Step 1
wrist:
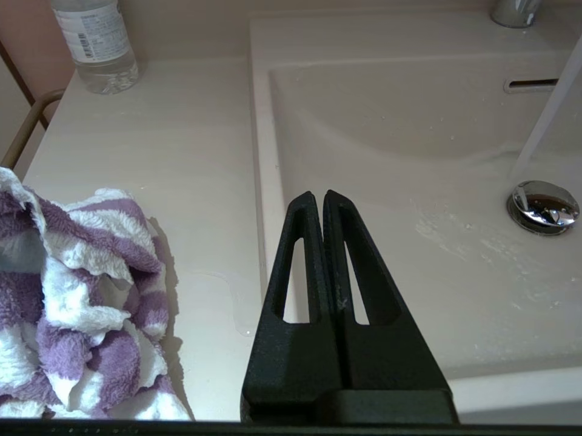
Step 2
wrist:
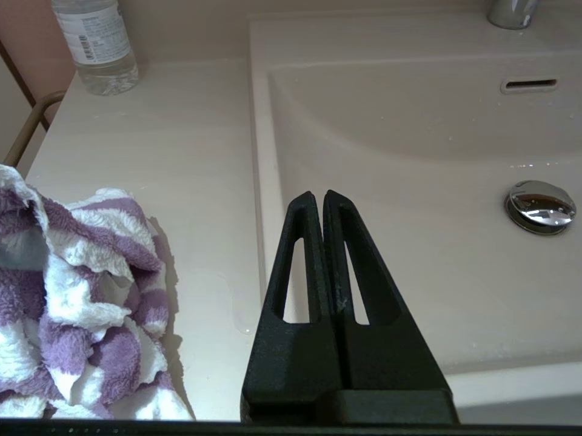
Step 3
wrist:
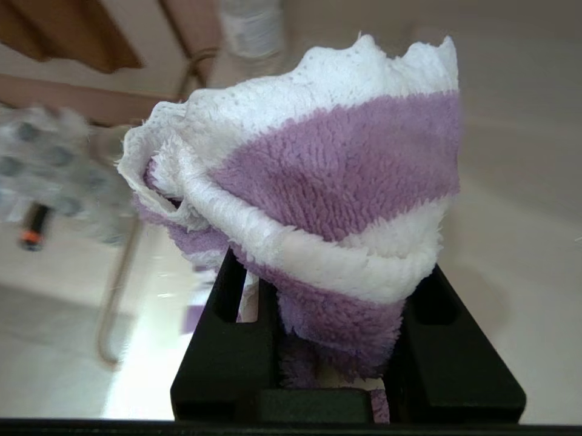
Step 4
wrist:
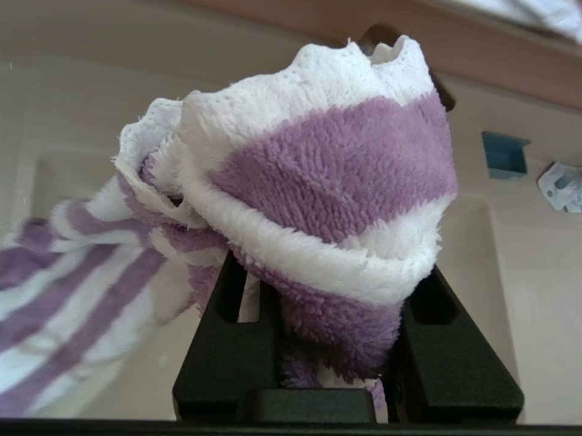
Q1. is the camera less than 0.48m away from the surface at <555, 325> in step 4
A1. nope

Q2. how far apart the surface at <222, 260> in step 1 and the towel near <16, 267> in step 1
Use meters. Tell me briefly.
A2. Approximately 0.168m.

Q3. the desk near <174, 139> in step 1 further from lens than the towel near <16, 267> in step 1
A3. yep

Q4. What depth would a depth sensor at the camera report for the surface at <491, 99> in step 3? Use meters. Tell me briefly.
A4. I'd estimate 0.393m.

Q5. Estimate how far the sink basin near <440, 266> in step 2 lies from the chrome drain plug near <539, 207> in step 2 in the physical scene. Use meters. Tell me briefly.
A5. Best guess: 0.138m.

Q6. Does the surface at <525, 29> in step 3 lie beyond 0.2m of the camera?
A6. yep

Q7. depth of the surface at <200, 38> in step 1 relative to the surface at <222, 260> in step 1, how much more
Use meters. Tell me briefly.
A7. Around 0.187m, I think.

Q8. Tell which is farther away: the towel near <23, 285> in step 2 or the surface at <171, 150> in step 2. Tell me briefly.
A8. The surface at <171, 150> in step 2 is further away.

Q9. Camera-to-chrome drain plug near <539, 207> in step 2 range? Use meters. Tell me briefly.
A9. Its depth is about 0.413m.

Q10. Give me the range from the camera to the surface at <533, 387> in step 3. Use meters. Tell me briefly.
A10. Maybe 0.394m.

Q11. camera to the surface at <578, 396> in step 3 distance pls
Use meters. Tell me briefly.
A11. It's roughly 0.390m from the lens.

